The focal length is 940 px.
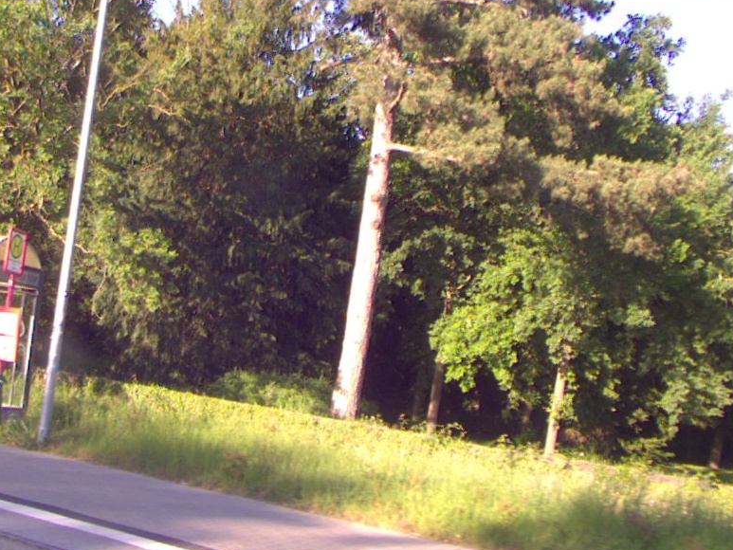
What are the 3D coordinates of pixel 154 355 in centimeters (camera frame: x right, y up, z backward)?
(-892, -319, -3871)

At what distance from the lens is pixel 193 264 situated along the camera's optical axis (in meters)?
38.5

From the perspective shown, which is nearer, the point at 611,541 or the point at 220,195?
the point at 611,541

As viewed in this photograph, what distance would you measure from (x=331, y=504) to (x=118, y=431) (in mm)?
3826

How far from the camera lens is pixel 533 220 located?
41.4 m

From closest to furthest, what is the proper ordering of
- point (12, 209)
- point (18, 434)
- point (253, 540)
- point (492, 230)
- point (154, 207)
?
point (253, 540) < point (18, 434) < point (12, 209) < point (154, 207) < point (492, 230)

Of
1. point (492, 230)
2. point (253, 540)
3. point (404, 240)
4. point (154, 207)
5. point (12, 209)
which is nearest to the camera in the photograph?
point (253, 540)

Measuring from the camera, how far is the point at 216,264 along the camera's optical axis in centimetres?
3960

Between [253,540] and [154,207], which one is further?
[154,207]

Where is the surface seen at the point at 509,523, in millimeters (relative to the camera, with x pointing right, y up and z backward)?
(1516, -2609, -10489)

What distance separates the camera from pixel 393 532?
10233 mm

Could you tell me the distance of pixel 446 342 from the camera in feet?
122

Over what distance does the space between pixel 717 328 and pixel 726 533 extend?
26.8 metres

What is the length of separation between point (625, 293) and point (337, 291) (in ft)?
39.2

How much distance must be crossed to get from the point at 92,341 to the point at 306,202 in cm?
1274

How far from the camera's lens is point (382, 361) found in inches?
2066

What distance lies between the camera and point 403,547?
9.29 meters

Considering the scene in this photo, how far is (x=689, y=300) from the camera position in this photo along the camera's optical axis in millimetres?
41337

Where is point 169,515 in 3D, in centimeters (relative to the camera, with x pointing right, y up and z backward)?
(-187, -222, -870)

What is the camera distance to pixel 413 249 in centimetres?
3785

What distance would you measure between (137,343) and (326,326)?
8.26 meters

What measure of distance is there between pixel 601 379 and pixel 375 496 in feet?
131

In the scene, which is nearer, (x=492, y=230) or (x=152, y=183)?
(x=152, y=183)
